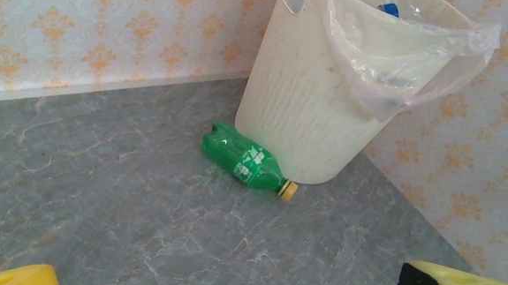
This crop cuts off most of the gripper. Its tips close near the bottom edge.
[request] Please report the distance between the lens and the cream-white bin at column 296, row 108. Give it in cm. Format: JSON
[reply] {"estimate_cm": 49.2}
[request] The pinkish liner at column 402, row 63, left or right of the fingertips, and how much (cm)? Format: JSON Positive means left.
[reply] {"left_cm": -19.9}
[request] How far is the pinkish liner at column 402, row 63 in front of your fingers, counting only the direction they point (cm)? Format: JSON
[reply] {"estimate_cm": 32.9}
[request] Where is the cream-white bin at column 296, row 108 left-right relative to the gripper fingers, and how far (cm)? Format: JSON Positive means left.
[reply] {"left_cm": -9.9}
[request] The green bottle at column 243, row 163 sideways from the fingers: how far (cm)? Format: JSON Positive means left.
[reply] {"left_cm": -2.6}
[request] Give the along-axis distance from the fingertip plane to the green bottle at column 243, row 163. Give it in cm. Format: JSON
[reply] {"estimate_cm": 38.7}
